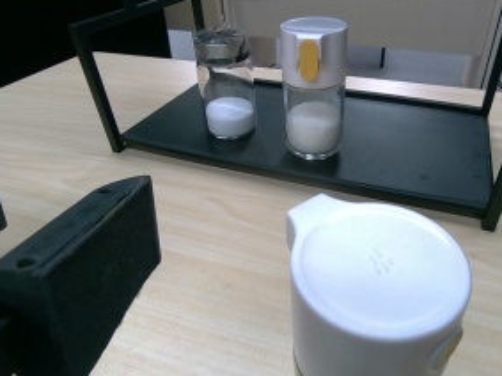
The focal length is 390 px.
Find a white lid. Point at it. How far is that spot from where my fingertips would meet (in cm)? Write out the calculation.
Where the fingertips would meet: at (331, 193), depth ≈ 11.2 cm
White lid: at (378, 291), depth ≈ 11.9 cm
Ahead = object depth − fingertip depth = 11.9 − 11.2 = 0.7 cm
Right of the fingertips ≈ 1.5 cm
Down from the fingertips ≈ 3.1 cm
Total distance = √(ahead² + right² + down²) = √(0.7² + 1.5² + 3.1²) = 3.5 cm
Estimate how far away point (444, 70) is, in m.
2.40
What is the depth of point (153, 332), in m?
0.25
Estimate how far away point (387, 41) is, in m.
1.67
